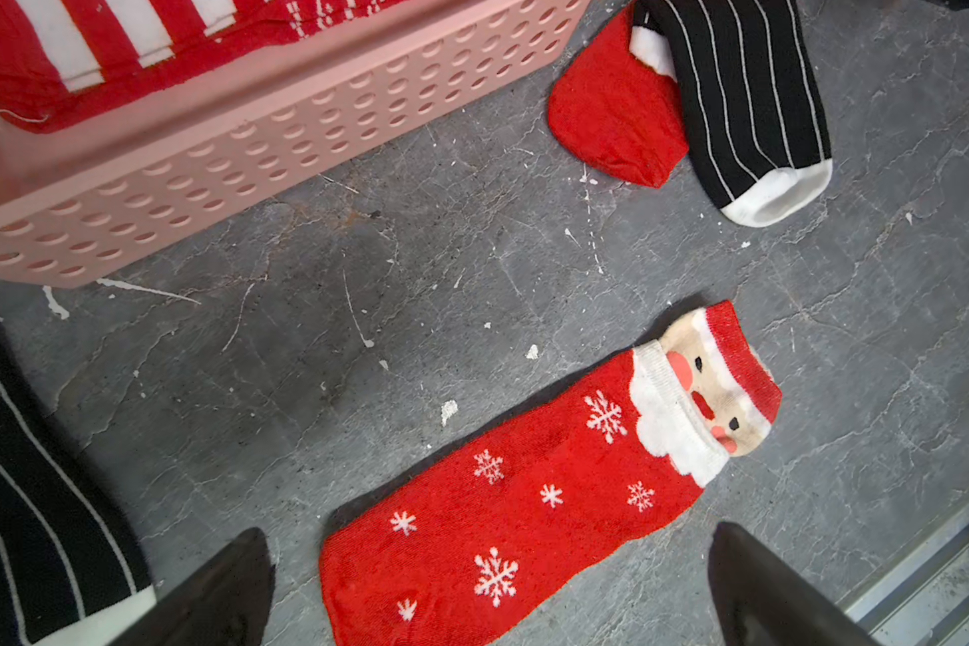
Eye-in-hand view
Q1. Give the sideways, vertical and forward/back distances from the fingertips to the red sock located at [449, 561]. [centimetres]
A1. 1.9 left / 10.7 down / 7.4 forward

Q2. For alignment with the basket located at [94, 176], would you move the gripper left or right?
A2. left

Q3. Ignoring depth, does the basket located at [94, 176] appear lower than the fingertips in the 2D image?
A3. no

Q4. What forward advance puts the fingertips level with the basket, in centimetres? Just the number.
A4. 7.3

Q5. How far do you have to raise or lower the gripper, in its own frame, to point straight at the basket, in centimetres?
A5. 6.0 up

